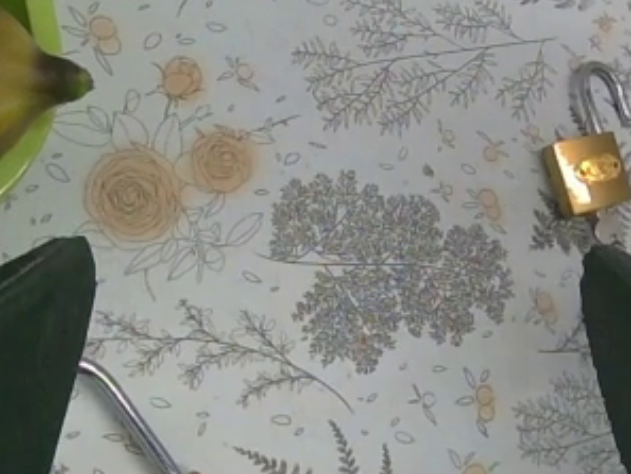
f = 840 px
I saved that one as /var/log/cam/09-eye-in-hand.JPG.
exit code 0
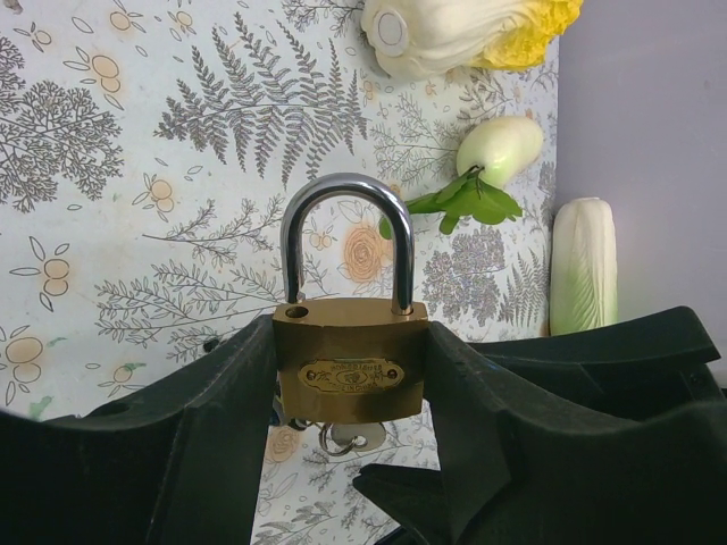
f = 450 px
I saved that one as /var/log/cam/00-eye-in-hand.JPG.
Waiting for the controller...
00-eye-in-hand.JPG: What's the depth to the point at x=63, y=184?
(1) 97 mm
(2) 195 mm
(2)

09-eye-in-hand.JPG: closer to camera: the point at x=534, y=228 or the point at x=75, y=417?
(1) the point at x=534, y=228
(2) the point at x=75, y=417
(2)

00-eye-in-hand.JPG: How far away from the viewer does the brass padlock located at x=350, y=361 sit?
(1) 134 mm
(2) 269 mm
(1)

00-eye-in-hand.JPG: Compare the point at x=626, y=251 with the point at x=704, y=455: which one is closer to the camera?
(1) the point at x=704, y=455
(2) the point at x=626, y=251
(1)

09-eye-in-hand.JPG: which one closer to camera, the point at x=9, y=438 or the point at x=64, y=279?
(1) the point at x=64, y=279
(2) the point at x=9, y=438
(2)

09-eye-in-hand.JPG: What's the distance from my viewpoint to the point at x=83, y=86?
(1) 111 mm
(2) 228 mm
(2)

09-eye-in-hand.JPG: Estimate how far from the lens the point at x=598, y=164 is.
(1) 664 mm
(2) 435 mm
(2)

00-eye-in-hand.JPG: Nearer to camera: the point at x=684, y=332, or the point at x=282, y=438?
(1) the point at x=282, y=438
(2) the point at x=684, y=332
(2)

